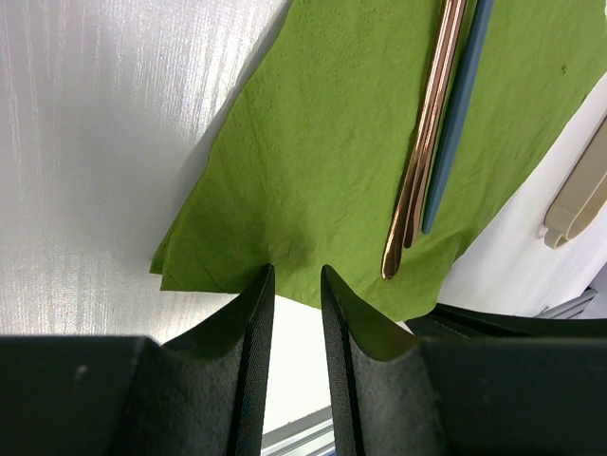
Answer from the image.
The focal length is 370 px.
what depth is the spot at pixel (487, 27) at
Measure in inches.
approximately 6 in

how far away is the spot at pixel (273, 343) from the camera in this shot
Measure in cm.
approximately 18 cm

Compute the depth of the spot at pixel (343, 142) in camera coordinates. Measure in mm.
approximately 135 mm

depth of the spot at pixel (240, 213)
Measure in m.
approximately 0.12 m

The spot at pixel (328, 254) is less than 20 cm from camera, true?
yes

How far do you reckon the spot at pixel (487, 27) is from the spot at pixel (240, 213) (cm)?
approximately 12 cm

